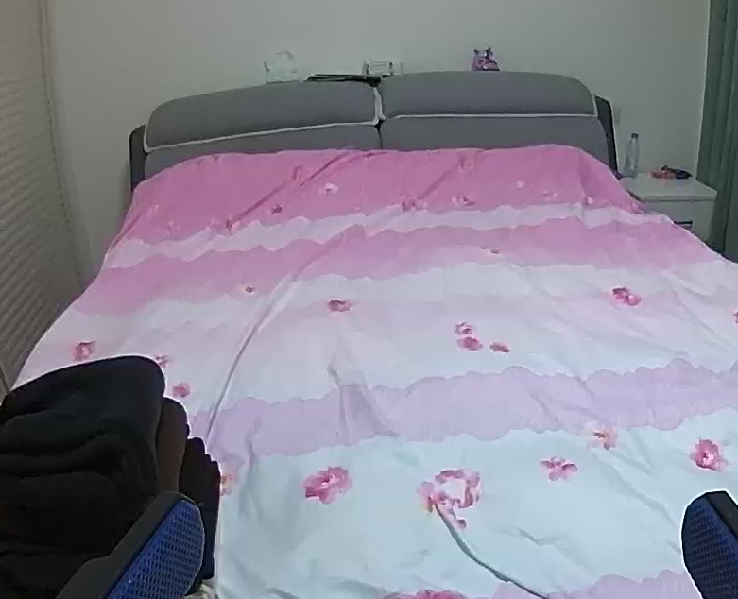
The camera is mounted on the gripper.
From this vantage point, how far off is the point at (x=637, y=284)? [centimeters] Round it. 117 cm
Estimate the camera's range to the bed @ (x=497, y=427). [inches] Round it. 33 in
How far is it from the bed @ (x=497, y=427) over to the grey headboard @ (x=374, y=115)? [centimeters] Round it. 160 cm
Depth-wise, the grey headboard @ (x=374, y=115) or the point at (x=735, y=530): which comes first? the point at (x=735, y=530)
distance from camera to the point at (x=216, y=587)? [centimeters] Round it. 63 cm
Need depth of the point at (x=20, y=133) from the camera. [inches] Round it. 75 in
